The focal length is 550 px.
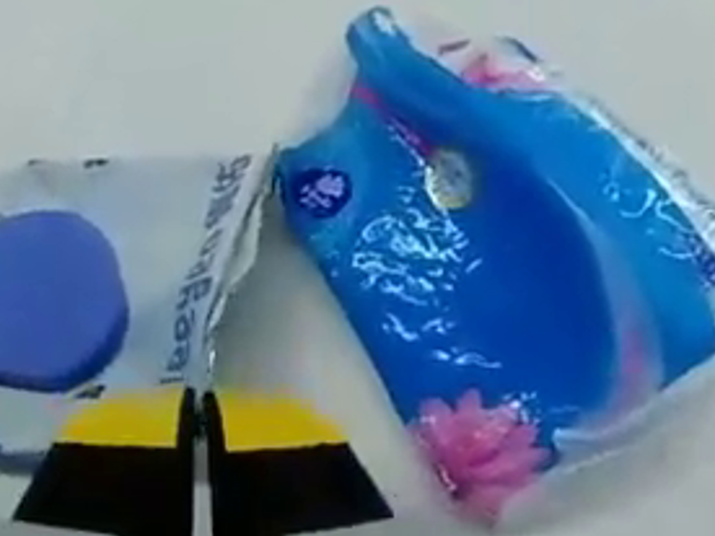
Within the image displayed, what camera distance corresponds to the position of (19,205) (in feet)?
0.66

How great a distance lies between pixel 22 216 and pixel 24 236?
0.01 metres

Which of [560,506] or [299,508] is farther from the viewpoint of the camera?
[560,506]

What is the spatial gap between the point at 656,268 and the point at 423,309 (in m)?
0.06

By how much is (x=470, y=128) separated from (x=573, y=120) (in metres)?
0.03

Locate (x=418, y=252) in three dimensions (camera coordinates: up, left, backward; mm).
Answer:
(4, -16, -145)

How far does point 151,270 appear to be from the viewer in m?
0.17

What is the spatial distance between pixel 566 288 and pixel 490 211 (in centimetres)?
2.8

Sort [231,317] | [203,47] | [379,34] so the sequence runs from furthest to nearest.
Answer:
1. [203,47]
2. [231,317]
3. [379,34]

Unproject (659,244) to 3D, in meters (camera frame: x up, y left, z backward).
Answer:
(0.001, -0.067, -0.107)

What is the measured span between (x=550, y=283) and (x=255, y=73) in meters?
0.17

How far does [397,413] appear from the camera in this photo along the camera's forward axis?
145mm

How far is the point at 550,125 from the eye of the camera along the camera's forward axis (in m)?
0.13

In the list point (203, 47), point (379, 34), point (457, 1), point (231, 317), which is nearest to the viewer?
point (379, 34)

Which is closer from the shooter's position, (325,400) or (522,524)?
(522,524)

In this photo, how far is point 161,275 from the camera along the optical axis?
0.560 ft

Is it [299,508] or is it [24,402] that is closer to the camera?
[299,508]

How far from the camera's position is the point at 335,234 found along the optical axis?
158 millimetres

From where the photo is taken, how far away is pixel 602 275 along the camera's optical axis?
4.40 inches

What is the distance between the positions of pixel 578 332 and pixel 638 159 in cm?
4.3

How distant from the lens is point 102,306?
6.59 inches

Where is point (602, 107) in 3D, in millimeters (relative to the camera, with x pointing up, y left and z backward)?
(50, -89, -174)

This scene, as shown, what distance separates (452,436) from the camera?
0.13 m
